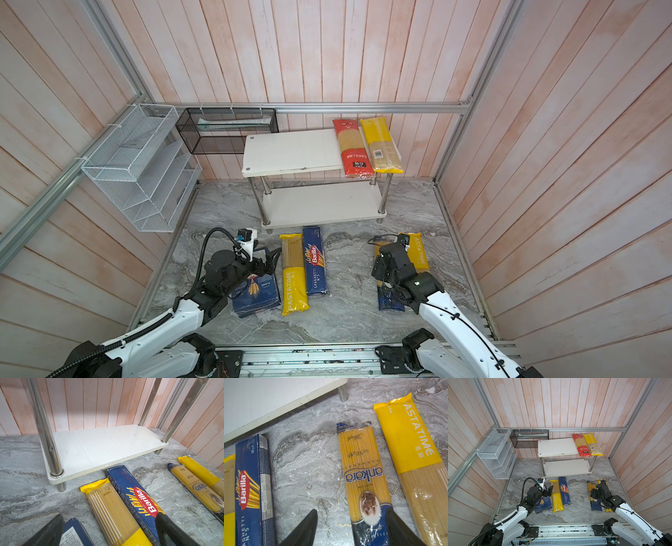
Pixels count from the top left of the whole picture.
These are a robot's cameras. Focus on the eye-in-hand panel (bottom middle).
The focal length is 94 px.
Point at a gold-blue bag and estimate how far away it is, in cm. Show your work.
Position in the image: (362, 472)
Edge pixels: (345, 487), (385, 480)
Size in the image = √((385 - 345)² + (487 - 480)²) = 41 px
Actual size ≈ 8.2 cm
Depth = focal length × actual size / size in the image = 94 × 8.2 / 41 = 18.8 cm
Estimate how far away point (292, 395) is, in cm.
21.6
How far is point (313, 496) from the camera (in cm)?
22.2
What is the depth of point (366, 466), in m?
0.194
